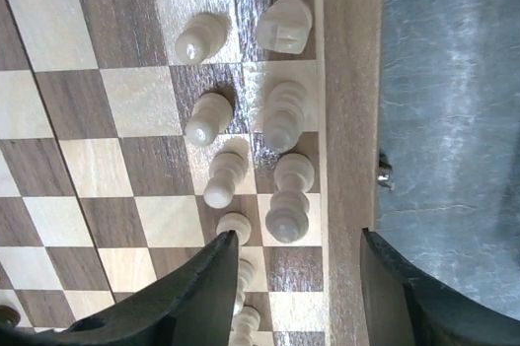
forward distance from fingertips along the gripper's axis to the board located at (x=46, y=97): 6.5 cm
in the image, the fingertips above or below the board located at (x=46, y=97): Below
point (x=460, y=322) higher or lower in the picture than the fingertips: Lower
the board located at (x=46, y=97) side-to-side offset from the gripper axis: Left by 10.9 cm
